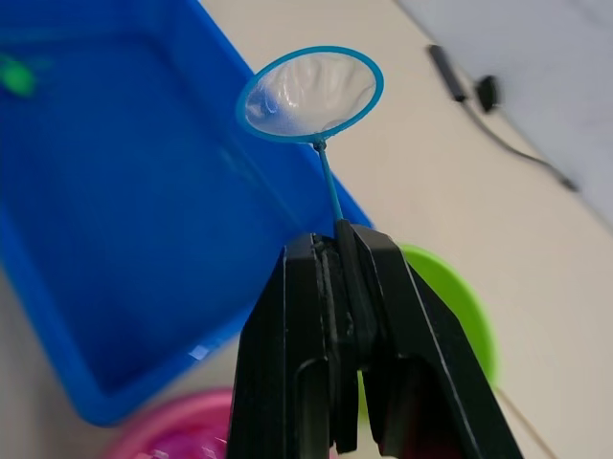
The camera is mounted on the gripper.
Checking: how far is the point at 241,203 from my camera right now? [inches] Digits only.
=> 11.4
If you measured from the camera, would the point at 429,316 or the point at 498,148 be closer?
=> point at 429,316
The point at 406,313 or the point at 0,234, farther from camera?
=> point at 0,234
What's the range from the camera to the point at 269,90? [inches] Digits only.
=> 7.4
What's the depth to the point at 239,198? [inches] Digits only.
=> 11.5
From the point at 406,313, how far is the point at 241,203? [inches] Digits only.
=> 9.5
